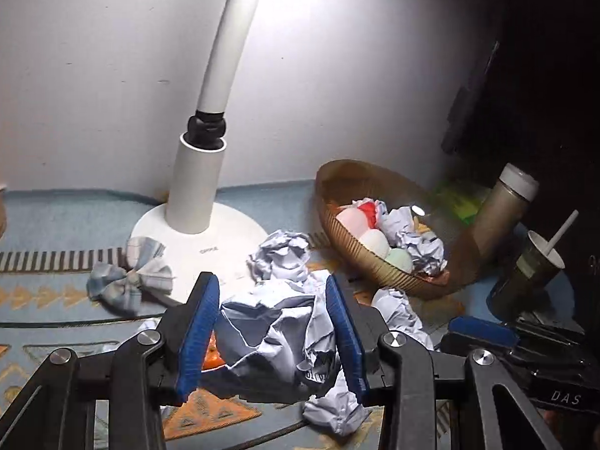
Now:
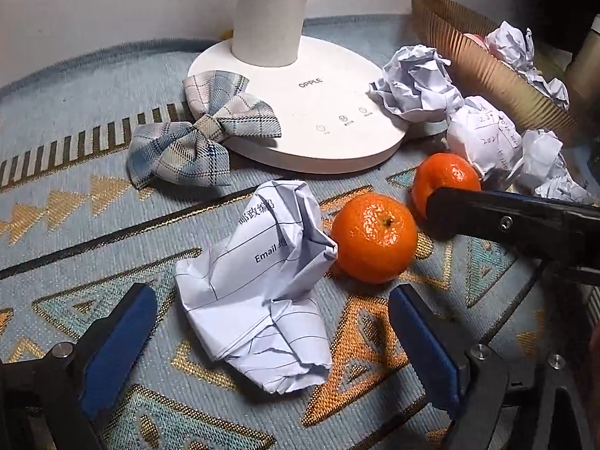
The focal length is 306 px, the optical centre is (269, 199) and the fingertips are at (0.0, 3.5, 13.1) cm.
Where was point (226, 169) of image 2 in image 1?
[138, 303]
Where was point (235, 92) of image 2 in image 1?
[154, 256]
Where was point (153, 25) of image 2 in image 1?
[117, 180]
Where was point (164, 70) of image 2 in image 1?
[121, 218]
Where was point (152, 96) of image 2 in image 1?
[110, 237]
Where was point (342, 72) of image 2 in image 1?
[237, 240]
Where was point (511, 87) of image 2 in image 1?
[371, 259]
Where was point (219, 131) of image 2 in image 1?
[138, 281]
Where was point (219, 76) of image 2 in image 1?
[147, 242]
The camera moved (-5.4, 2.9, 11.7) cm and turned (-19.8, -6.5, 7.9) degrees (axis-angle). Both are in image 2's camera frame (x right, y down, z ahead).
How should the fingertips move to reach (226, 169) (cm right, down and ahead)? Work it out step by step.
Same point in image 1: (138, 303)
Lens distortion: too large to triangulate
Estimated depth ≈ 14.0 cm
Right of the camera = (x - centre x) * depth / focal length = (226 - 269) * 14.0 / 306 = -2.0 cm
Down from the camera = (y - centre y) * depth / focal length = (169 - 199) * 14.0 / 306 = -1.4 cm
Offset = (right, down, depth) - fingertips = (-2.0, -1.4, 14.0) - (0.0, 3.5, 13.1) = (-2.0, -4.9, 0.9) cm
If I closed now, would that point be between the fingertips? no
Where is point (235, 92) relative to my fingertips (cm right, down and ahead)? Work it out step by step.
Same point in image 1: (154, 256)
Lens distortion: too large to triangulate
Estimated depth ≈ 16.1 cm
Right of the camera ≈ -1.9 cm
Down from the camera ≈ -5.9 cm
Offset = (right, down, depth) - fingertips = (-1.9, -5.9, 16.1) - (0.0, 3.5, 13.1) = (-1.9, -9.4, 3.0) cm
If I closed now, would that point be between the fingertips? no
